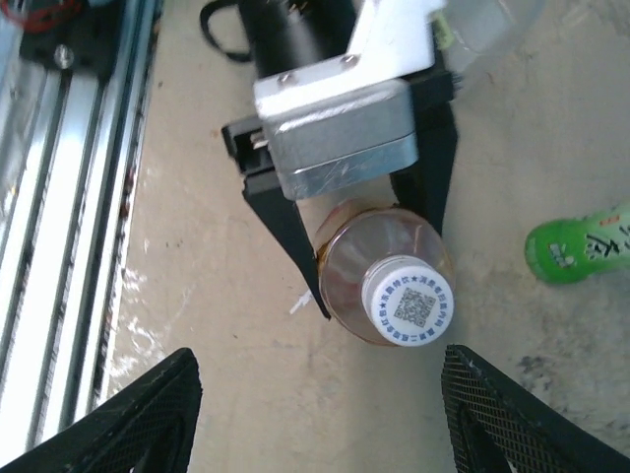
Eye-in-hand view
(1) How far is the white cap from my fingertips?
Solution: 49 mm
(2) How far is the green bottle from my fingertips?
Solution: 359 mm
